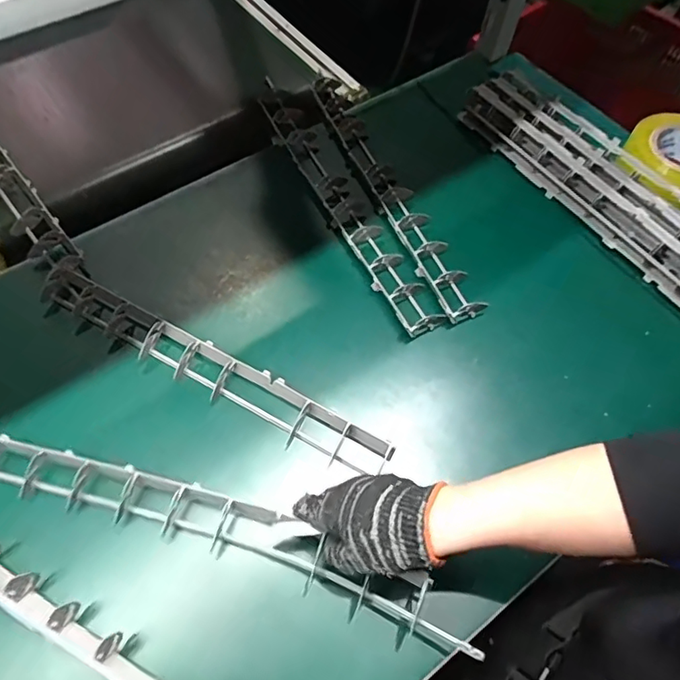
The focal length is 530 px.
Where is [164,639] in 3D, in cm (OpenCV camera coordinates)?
(-15.1, 25.7, 45.6)

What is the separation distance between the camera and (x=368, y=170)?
0.690 m

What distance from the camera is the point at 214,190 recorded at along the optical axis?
0.681 metres

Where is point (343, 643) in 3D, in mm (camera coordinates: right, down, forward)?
(3, 266, 472)

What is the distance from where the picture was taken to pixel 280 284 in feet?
2.038

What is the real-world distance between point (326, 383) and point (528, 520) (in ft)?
0.808

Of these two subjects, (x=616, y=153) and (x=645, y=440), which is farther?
(x=616, y=153)

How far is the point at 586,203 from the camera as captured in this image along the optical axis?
668 millimetres

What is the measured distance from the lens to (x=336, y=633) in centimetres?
47.6

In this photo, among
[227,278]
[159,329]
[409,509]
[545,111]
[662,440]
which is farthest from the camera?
[545,111]

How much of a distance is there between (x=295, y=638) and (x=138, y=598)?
14.5cm

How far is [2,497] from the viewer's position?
1.625 feet

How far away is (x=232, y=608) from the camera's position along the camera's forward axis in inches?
18.94

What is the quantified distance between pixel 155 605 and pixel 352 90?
2.340 ft

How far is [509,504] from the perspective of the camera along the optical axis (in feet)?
1.301

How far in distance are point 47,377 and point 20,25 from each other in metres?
0.559

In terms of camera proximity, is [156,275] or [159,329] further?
[156,275]

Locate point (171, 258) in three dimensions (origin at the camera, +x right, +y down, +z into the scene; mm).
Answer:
(-204, -99, 635)

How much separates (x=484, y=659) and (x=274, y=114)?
2.254 feet

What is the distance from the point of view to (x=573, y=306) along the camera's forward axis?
0.635 meters

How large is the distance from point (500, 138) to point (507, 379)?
350 mm

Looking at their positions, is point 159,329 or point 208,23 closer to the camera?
point 159,329

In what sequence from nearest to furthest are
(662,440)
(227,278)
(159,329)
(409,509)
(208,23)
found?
1. (662,440)
2. (409,509)
3. (159,329)
4. (227,278)
5. (208,23)
